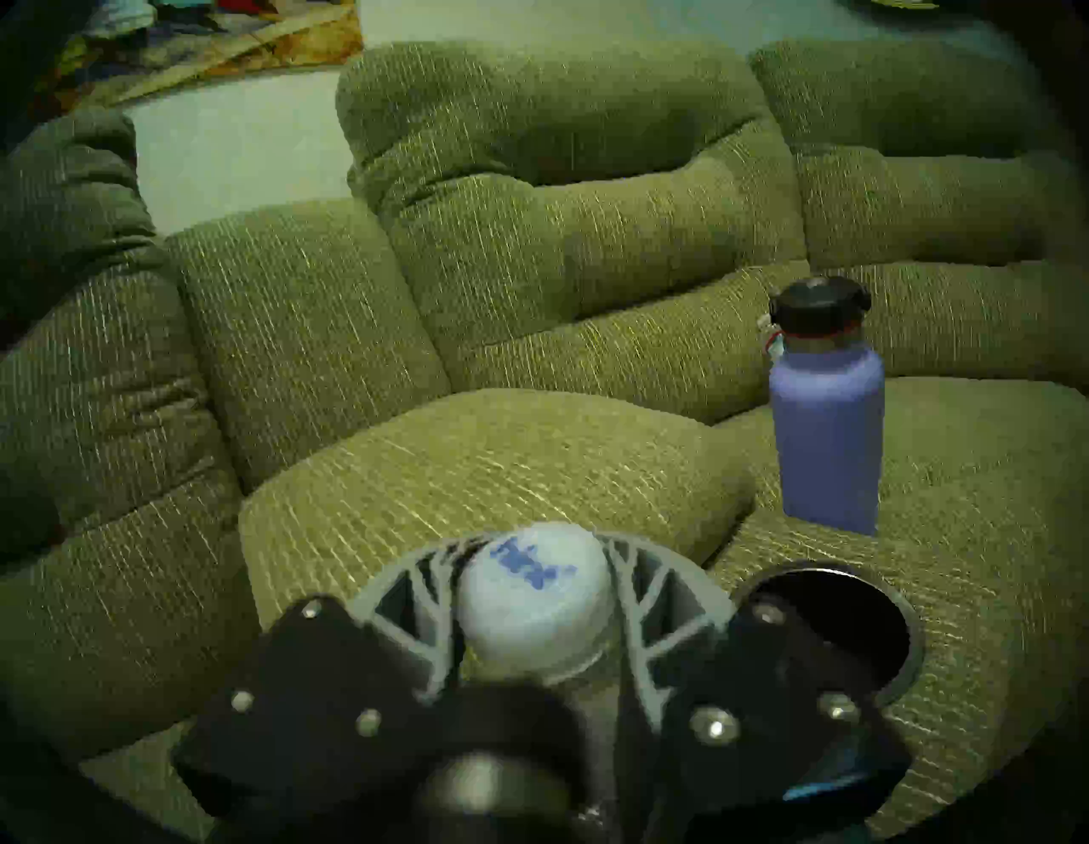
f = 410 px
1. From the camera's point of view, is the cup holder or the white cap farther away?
The cup holder
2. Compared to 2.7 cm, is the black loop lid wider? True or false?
True
